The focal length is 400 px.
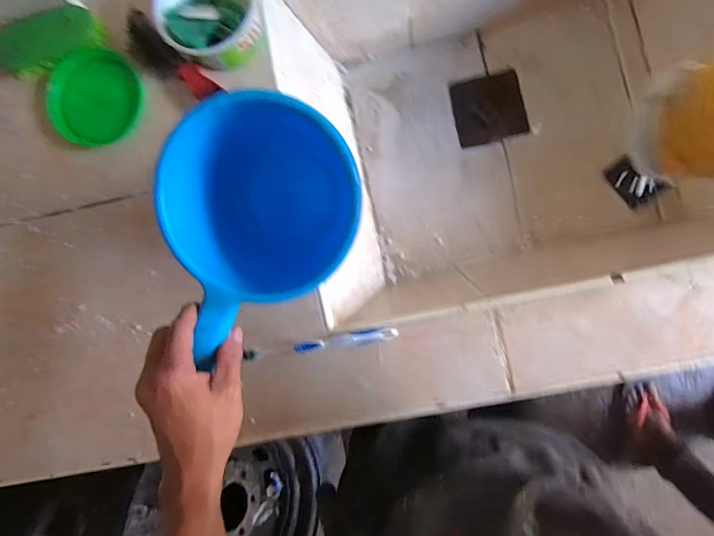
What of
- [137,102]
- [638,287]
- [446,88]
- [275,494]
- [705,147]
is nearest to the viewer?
[705,147]

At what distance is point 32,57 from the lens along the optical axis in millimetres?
478

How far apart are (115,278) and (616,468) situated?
1.426 metres

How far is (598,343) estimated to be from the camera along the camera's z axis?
0.407 m

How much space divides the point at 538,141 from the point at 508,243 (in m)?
0.165

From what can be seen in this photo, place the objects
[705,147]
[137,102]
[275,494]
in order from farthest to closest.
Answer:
[275,494], [137,102], [705,147]

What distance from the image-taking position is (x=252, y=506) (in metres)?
1.023

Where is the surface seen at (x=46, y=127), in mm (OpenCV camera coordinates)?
(-399, -180, 508)

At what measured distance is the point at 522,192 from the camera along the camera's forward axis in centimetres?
60.1

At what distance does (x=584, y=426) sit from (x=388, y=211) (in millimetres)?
1074

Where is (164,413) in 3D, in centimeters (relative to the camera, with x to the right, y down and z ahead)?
(-13.5, 10.2, 27.7)

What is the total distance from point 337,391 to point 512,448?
0.745ft

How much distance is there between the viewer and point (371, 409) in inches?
16.83

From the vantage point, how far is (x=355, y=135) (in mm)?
627

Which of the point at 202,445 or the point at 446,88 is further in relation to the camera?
the point at 446,88

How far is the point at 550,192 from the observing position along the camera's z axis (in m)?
0.598

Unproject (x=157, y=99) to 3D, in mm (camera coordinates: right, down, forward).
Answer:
(-240, -202, 475)

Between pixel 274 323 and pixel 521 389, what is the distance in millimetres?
272

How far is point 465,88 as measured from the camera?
61.8 cm

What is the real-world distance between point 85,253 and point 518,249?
0.590 metres

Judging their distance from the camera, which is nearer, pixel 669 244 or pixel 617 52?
pixel 669 244

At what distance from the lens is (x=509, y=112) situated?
2.009 feet

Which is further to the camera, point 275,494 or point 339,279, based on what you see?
point 275,494
